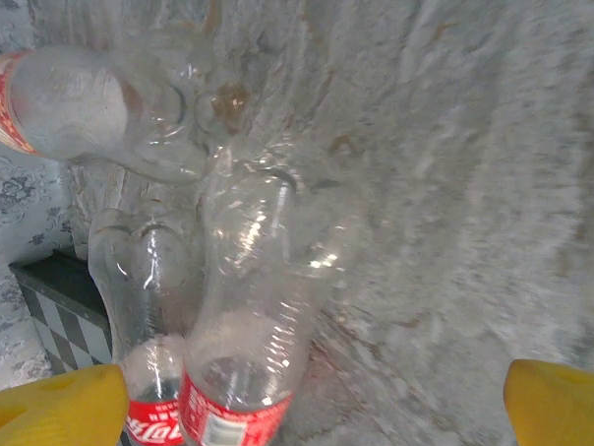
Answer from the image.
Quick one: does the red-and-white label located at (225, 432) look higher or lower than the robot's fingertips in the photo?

Lower.

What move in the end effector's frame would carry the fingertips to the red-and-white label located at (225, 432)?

Left 1.7 inches, down 3.8 inches and forward 2.4 inches.

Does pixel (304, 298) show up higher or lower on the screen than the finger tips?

Higher.

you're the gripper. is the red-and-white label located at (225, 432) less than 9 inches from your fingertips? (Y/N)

Y.

